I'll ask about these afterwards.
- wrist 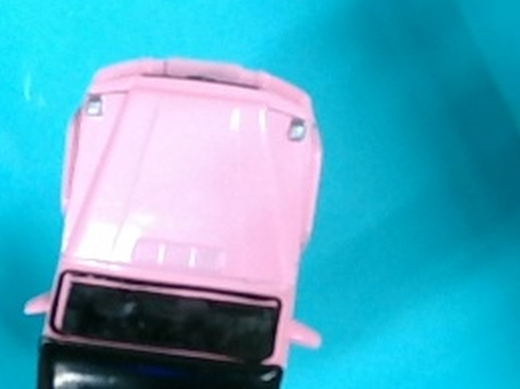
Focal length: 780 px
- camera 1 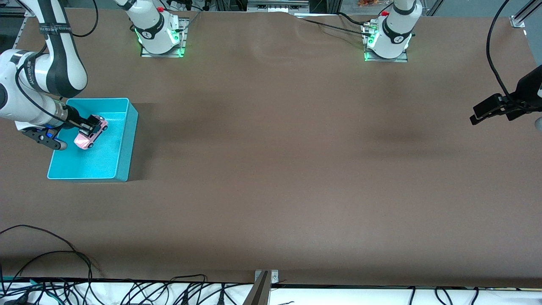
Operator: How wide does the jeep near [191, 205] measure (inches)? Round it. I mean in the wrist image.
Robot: 2
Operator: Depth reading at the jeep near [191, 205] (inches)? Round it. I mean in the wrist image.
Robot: 6
